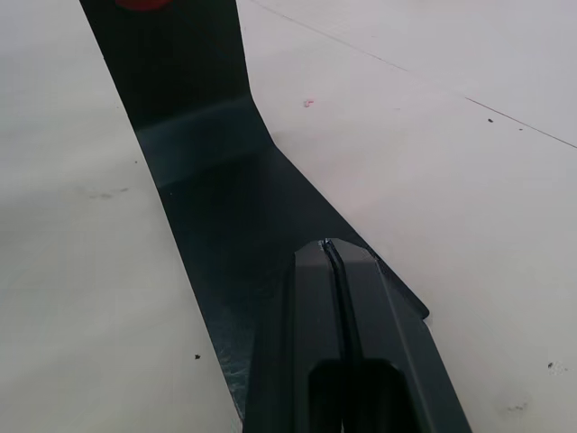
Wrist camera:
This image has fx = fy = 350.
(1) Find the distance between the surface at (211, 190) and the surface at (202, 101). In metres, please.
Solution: 0.040 m.
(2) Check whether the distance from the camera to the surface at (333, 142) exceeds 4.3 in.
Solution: Yes.
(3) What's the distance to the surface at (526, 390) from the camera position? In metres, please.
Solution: 0.090 m.
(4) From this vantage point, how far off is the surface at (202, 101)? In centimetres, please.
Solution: 14.6 cm.
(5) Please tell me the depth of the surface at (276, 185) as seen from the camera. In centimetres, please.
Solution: 13.7 cm.
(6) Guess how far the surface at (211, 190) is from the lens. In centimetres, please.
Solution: 13.4 cm.
